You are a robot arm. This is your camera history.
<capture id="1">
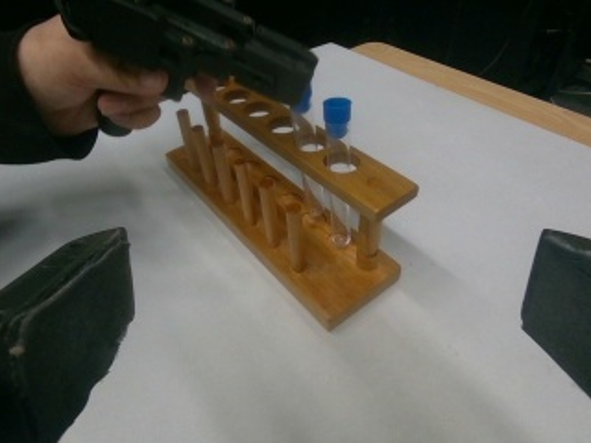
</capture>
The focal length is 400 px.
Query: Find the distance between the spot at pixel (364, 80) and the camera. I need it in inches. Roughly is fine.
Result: 20
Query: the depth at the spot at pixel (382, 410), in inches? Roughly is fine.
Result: 9
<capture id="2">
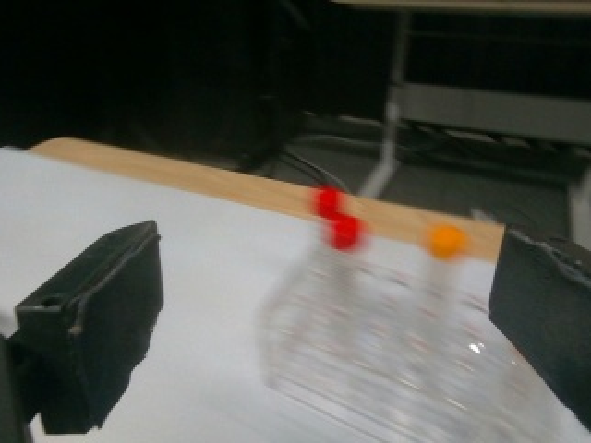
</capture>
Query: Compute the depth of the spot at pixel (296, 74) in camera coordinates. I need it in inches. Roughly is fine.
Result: 75
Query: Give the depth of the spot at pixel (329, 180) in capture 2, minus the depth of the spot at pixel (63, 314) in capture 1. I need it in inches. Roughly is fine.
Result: 67
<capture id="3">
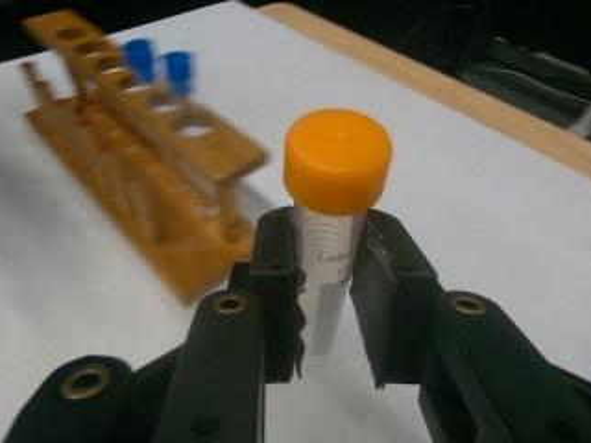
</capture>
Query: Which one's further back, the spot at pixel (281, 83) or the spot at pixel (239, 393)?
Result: spot at pixel (281, 83)
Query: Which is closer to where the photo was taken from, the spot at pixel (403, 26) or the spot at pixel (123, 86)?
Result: spot at pixel (123, 86)
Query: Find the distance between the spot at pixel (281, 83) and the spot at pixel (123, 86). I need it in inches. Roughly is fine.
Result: 8
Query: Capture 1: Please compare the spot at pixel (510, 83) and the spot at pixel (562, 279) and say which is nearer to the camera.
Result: spot at pixel (562, 279)
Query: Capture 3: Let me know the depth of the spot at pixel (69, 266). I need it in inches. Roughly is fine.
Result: 10
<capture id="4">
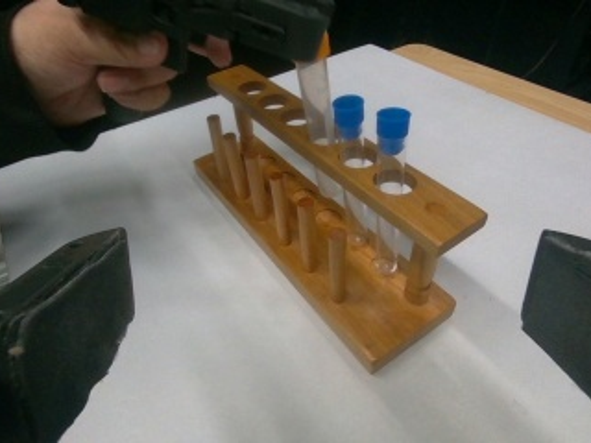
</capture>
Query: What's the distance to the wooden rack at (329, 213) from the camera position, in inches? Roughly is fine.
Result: 12
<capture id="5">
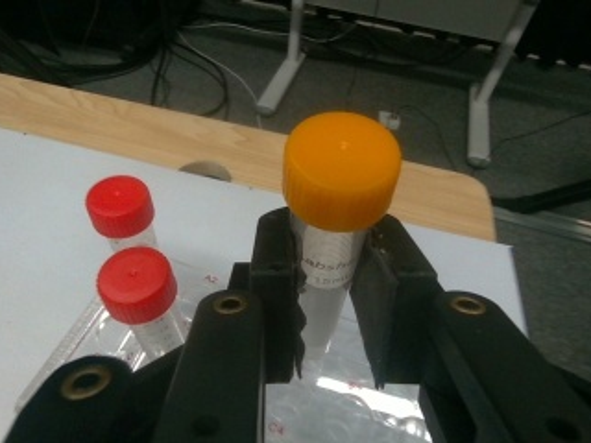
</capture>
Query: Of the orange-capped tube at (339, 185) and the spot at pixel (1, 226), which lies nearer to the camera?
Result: orange-capped tube at (339, 185)
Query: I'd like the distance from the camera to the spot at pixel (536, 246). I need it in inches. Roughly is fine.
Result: 45
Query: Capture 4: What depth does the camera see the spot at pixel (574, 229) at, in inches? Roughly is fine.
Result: 12
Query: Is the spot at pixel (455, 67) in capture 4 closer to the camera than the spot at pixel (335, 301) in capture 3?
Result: No
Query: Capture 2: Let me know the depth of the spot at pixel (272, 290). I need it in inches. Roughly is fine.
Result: 14
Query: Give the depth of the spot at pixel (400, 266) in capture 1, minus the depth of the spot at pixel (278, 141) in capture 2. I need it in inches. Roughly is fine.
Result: -61
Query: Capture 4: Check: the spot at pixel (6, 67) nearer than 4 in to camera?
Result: No
